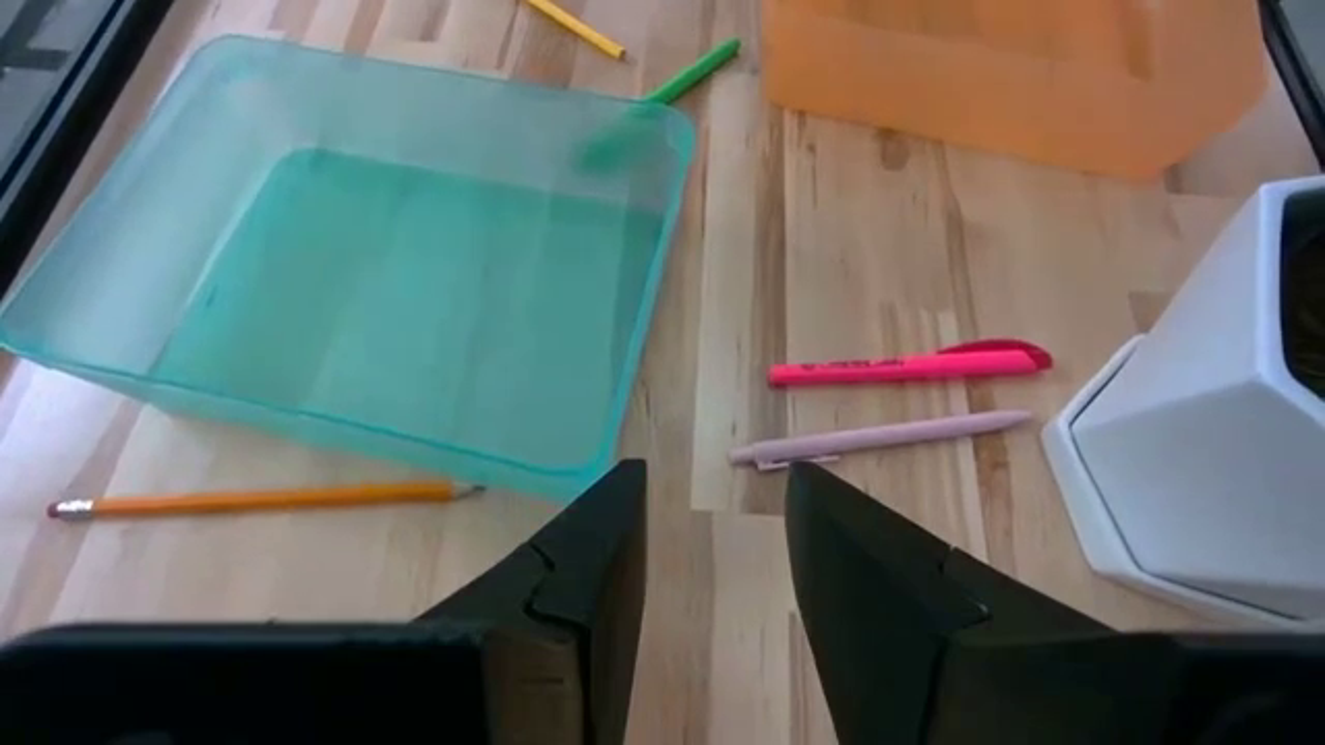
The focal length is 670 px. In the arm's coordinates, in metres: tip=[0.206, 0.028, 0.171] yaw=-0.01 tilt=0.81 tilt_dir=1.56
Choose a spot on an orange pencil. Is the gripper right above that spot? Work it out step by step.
Orange pencil: at (319, 497)
Spot straight below the gripper: (695, 624)
Offset right in the image ≈ -0.169 m
Offset up in the image ≈ 0.053 m
Image right, in the arm's axes = (cos(yaw), sin(yaw)) = (cos(-0.01), sin(-0.01)) = (1.000, -0.010)
Image up, in the arm's axes = (-sin(yaw), cos(yaw)) = (0.010, 1.000)
Move = offset right × image right + offset up × image up = -0.169 × (1.000, -0.010) + 0.053 × (0.010, 1.000) = (-0.168, 0.055) m
Goal = tip + move = (0.206, 0.028) + (-0.168, 0.055) = (0.038, 0.083) m
Distance to move = √((-0.168)² + 0.055²) = 0.177 m
Lined up (within 0.02 m)? 0.177 ≥ 0.02, so no
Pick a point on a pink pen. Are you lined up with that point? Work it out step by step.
Pink pen: at (986, 359)
Spot straight below the gripper: (695, 624)
Offset right in the image ≈ 0.143 m
Offset up in the image ≈ 0.118 m
Image right, in the arm's axes = (cos(yaw), sin(yaw)) = (cos(-0.01), sin(-0.01)) = (1.000, -0.010)
Image up, in the arm's axes = (-sin(yaw), cos(yaw)) = (0.010, 1.000)
Move = offset right × image right + offset up × image up = 0.143 × (1.000, -0.010) + 0.118 × (0.010, 1.000) = (0.144, 0.117) m
Goal = tip + move = (0.206, 0.028) + (0.144, 0.117) = (0.350, 0.145) m
Distance to move = √(0.144² + 0.117²) = 0.186 m
Lined up (within 0.02 m)? 0.186 ≥ 0.02, so no
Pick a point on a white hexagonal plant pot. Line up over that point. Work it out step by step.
White hexagonal plant pot: at (1185, 441)
Spot straight below the gripper: (695, 624)
Offset right in the image ≈ 0.160 m
Offset up in the image ≈ 0.046 m
Image right, in the arm's axes = (cos(yaw), sin(yaw)) = (cos(-0.01), sin(-0.01)) = (1.000, -0.010)
Image up, in the arm's axes = (-sin(yaw), cos(yaw)) = (0.010, 1.000)
Move = offset right × image right + offset up × image up = 0.160 × (1.000, -0.010) + 0.046 × (0.010, 1.000) = (0.160, 0.044) m
Goal = tip + move = (0.206, 0.028) + (0.160, 0.044) = (0.366, 0.072) m
Distance to move = √(0.160² + 0.044²) = 0.166 m
Lined up before the move (within 0.02 m)? 0.166 ≥ 0.02, so no
